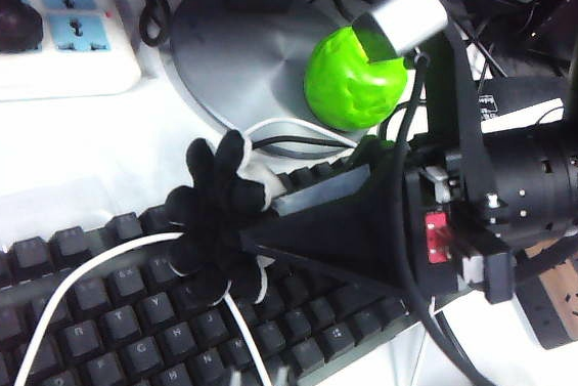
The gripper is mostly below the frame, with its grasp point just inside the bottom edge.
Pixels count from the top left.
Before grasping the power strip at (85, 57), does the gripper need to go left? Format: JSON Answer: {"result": true}
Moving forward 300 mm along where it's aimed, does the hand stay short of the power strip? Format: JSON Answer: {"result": false}
